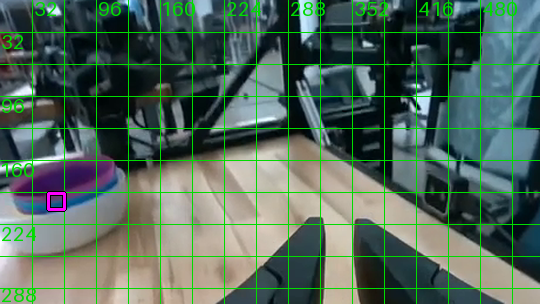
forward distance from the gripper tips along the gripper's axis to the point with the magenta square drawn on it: 30 cm
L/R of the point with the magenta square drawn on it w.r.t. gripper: left
